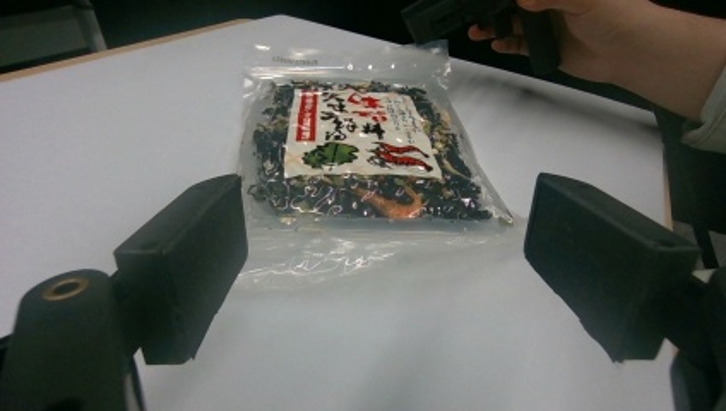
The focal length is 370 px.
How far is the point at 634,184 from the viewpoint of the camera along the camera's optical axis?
0.28 metres

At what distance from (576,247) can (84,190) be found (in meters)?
0.26

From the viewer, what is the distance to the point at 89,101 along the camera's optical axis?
30.7 centimetres

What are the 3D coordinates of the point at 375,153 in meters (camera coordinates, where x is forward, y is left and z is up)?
(0.247, -0.008, 0.035)

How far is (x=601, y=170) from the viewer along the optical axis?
29.1cm

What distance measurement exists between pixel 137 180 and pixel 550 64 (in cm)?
34.9

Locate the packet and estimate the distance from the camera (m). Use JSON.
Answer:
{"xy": [368, 146], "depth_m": 0.252}

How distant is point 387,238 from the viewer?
0.21 meters

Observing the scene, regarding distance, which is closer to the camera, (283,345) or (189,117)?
(283,345)

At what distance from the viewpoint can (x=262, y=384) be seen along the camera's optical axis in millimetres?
144

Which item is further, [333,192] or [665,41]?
[665,41]

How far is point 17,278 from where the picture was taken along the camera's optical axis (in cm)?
17.1

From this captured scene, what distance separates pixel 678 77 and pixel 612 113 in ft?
0.30

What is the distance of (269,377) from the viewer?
146 millimetres

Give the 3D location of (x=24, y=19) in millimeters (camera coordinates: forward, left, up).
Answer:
(1323, 1208, 665)

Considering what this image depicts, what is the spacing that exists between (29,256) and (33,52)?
1722 millimetres

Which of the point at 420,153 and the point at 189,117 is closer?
the point at 420,153

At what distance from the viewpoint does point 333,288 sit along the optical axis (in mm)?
182
